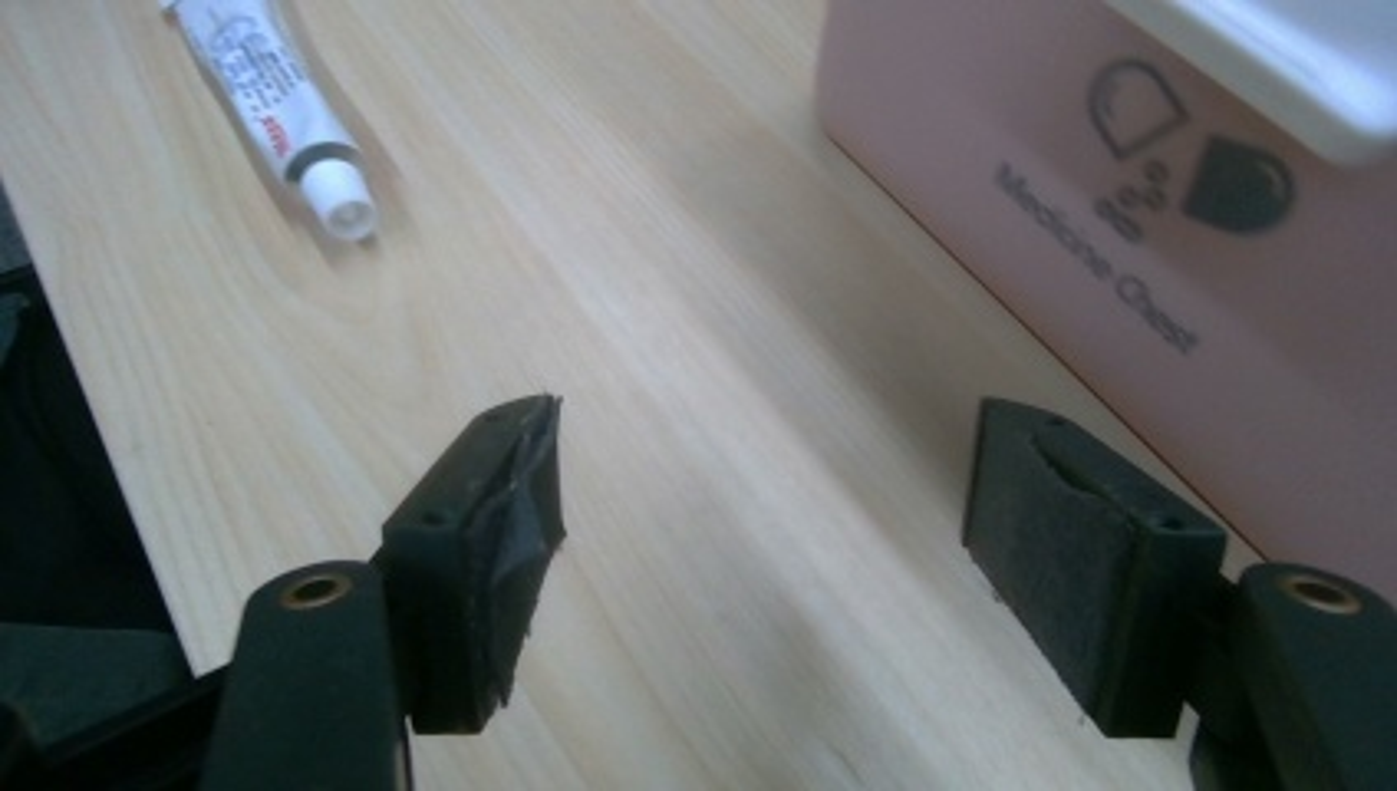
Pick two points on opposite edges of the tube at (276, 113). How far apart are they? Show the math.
Physical size ~ 2.3 cm
Edge pixels: (245, 133), (318, 88)
Size in pixels = sqrt((318 - 245)**2 + (133 - 88)**2) = 86 px
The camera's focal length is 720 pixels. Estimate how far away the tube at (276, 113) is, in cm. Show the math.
Depth = focal length * physical size / size in pixels = 720 * 2.3 / 86 = 19.3 cm
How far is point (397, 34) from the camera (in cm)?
23.1
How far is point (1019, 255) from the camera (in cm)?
17.7
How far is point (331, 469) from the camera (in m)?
0.163
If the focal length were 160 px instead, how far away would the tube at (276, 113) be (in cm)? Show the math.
Depth = focal length * physical size / size in pixels = 160 * 2.3 / 86 = 4.3 cm
